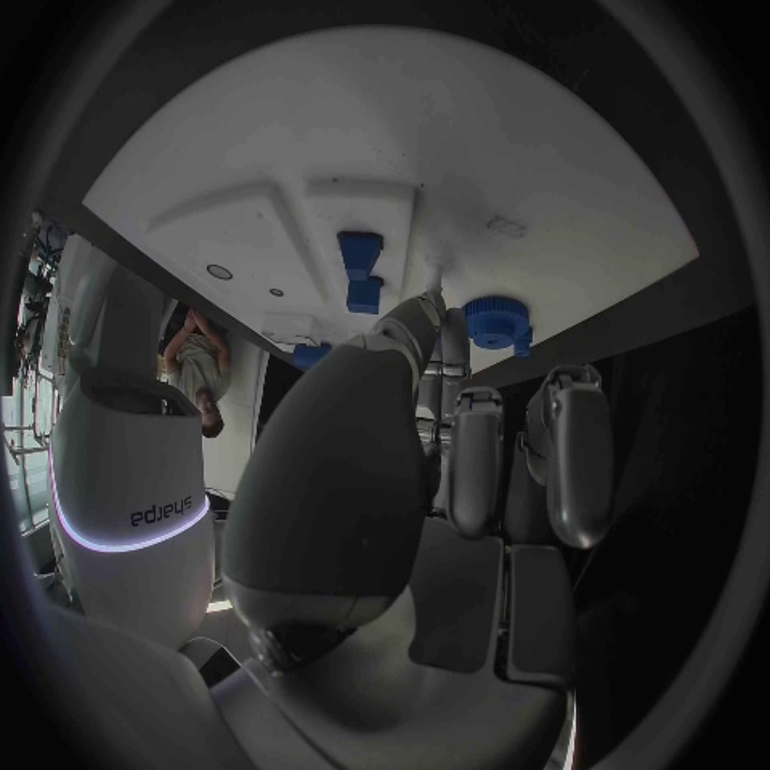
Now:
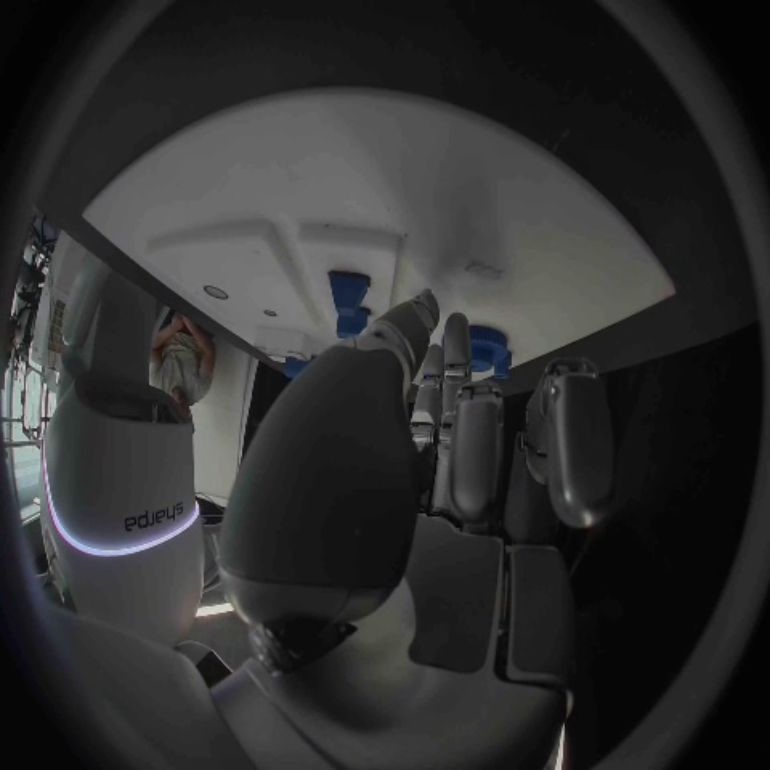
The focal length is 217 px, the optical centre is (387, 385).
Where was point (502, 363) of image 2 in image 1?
[523, 339]
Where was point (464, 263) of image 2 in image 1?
[484, 220]
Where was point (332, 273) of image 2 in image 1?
[342, 234]
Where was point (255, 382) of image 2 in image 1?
[266, 377]
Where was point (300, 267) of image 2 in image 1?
[307, 234]
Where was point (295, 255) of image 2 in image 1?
[301, 221]
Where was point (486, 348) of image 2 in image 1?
[507, 321]
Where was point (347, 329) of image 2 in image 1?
[359, 300]
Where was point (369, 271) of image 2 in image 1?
[382, 230]
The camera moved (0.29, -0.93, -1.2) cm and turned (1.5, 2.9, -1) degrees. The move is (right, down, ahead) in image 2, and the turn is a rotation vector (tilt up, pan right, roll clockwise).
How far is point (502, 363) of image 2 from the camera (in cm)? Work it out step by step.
Same point in image 1: (523, 339)
Lens distortion: too large to triangulate
Depth ≈ 18.1 cm
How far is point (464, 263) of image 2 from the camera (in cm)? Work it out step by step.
Same point in image 1: (484, 220)
Lens distortion: too large to triangulate
Depth ≈ 10.1 cm
